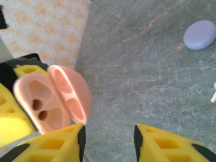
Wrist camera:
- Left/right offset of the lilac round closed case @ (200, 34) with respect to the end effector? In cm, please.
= right by 15.0
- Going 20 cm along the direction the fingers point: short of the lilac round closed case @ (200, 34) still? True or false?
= False.
